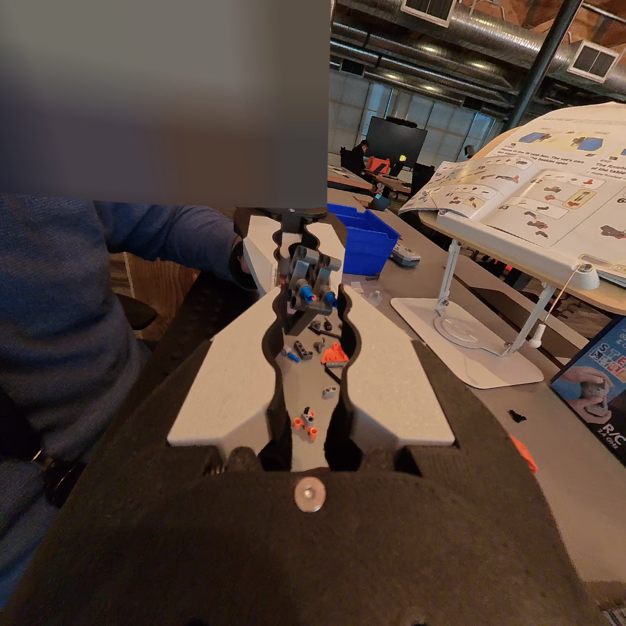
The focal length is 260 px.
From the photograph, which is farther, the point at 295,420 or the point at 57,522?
the point at 295,420

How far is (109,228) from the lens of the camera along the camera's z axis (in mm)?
326

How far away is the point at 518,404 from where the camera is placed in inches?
13.58

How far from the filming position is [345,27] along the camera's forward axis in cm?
444.0

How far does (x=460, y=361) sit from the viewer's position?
0.39 m

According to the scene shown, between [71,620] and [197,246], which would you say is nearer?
[71,620]

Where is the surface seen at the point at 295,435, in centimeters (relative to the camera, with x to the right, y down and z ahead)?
(-1.6, 11.5, 24.8)

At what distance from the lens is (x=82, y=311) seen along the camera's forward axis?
235 millimetres

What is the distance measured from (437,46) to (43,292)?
6.45 m

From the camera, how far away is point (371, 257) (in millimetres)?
563

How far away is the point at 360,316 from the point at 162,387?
0.07 m

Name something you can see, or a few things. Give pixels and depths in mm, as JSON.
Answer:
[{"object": "blue bin", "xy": [365, 244], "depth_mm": 540}, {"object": "white stand", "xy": [483, 233], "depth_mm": 351}]

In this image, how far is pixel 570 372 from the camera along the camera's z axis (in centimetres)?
36.3

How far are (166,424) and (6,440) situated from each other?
213 millimetres

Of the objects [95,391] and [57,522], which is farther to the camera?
[95,391]

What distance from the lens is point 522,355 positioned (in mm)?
438

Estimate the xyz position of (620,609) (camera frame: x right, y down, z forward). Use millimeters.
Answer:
(165, 159, 141)

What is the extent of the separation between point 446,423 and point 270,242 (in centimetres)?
15.7
